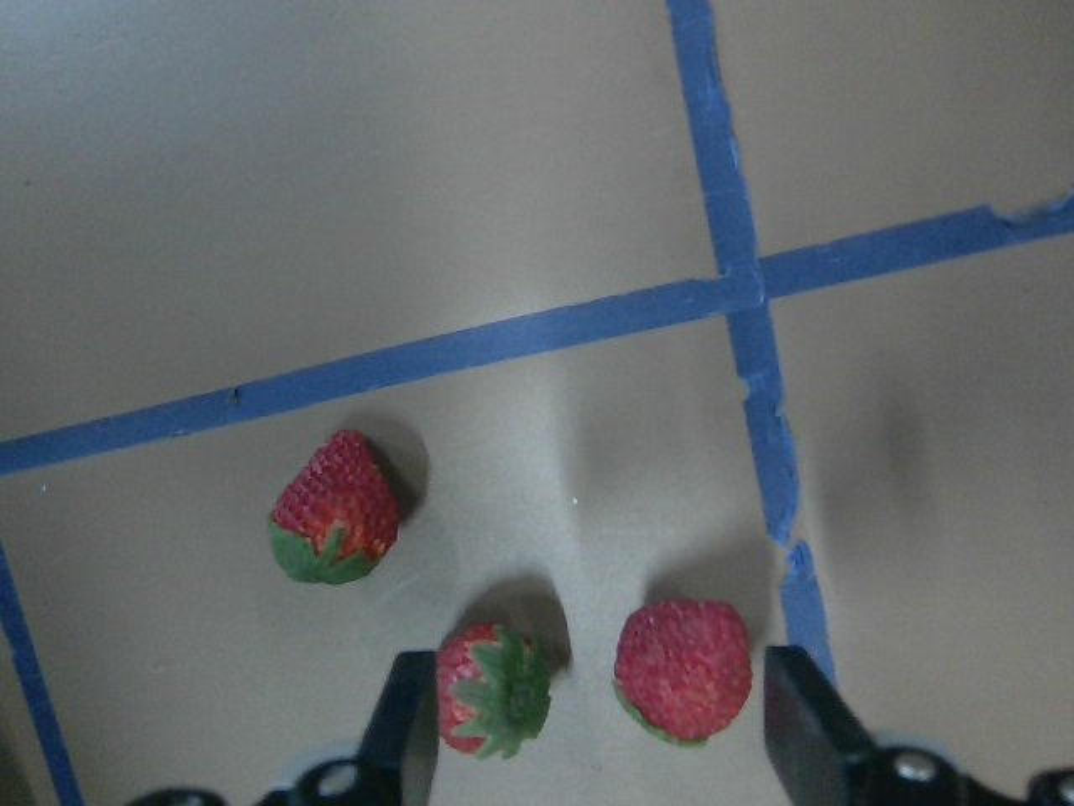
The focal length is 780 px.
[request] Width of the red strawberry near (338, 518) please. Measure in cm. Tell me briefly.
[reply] About 3.2 cm, judging by the image.
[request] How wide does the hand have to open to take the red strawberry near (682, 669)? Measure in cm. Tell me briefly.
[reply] Approximately 3.0 cm.
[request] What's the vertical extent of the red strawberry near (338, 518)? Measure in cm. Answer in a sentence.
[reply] It stands 2.9 cm high.
